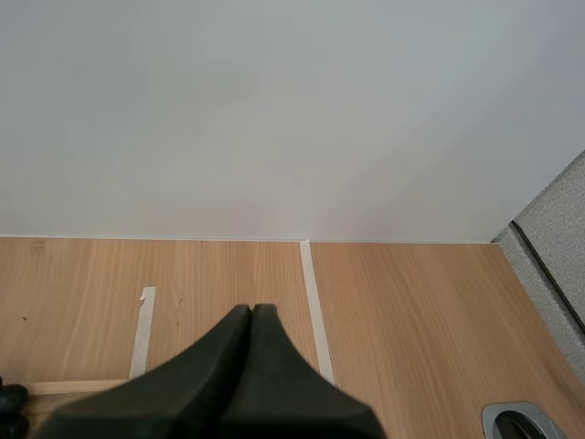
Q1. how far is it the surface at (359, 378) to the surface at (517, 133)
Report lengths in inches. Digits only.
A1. 10.7

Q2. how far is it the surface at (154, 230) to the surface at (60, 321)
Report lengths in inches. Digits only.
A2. 4.7

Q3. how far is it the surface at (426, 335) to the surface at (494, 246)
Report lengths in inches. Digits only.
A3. 7.3

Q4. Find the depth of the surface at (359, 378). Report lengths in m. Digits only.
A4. 0.330

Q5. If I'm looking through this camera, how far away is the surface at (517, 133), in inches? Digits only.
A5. 12.9

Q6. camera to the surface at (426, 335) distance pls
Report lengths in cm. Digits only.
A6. 37.1

